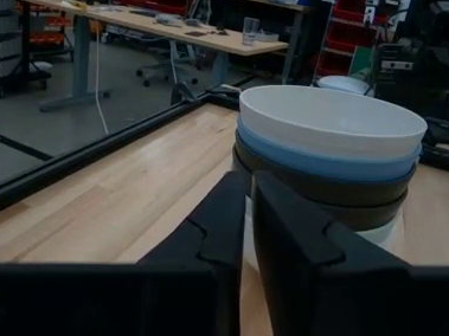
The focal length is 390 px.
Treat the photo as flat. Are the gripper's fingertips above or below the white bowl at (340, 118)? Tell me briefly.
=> In the photo, the gripper's fingertips are below the white bowl at (340, 118).
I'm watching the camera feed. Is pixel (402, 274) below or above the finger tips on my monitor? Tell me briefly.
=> In the photo, pixel (402, 274) is below the finger tips.
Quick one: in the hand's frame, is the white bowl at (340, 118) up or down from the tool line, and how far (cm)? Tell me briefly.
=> The gripper should go 5.6 cm down.
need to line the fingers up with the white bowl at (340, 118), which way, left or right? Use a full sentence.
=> With the gripper as reference, the white bowl at (340, 118) sits to the right.
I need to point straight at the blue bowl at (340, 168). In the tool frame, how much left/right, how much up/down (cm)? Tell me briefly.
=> Move 7.3 cm to the right and 6.0 cm down.
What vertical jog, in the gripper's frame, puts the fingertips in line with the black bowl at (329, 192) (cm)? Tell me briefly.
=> It's 7.8 cm down.
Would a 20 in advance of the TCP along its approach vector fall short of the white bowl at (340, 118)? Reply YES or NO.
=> NO
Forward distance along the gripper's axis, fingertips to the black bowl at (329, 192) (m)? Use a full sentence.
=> For the fingertips to be even with the black bowl at (329, 192), the arm must advance 0.138 m.
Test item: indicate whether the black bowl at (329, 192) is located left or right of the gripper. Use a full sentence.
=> From the hand's current position, the black bowl at (329, 192) is to the right.
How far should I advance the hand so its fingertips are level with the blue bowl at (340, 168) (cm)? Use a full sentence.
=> The along-axis distance from the fingertips to the blue bowl at (340, 168) works out to 14.0 cm.
